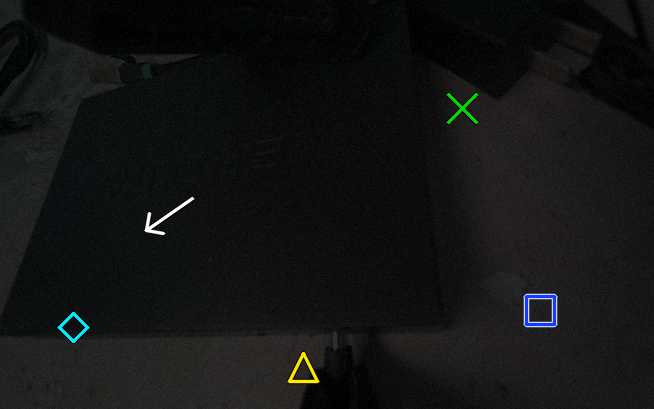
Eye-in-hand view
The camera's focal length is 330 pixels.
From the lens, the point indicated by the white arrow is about 12.7cm away.
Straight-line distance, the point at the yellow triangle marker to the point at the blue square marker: 7.2cm.
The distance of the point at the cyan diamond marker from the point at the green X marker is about 15.7cm.
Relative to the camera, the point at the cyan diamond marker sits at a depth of 12.0cm.
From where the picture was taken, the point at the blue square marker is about 9.0cm away.
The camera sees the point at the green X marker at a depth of 11.8cm.
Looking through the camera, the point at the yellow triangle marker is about 10.8cm away.
